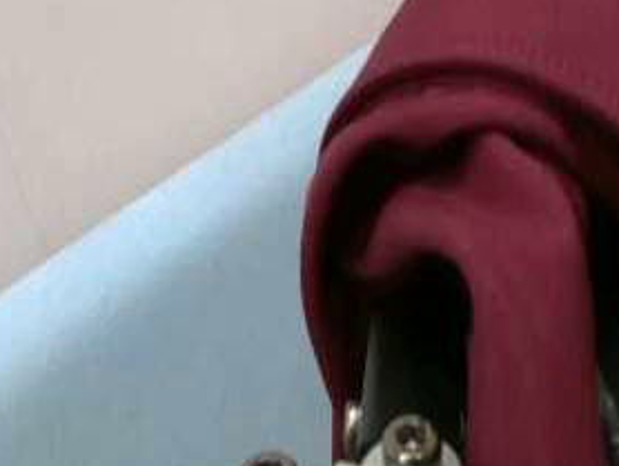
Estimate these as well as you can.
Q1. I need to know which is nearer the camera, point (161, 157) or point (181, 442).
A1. Point (181, 442) is closer.

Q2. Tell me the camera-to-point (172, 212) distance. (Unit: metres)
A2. It's about 0.65 metres away.

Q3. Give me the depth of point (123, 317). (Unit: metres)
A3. Looks like 0.61 metres.

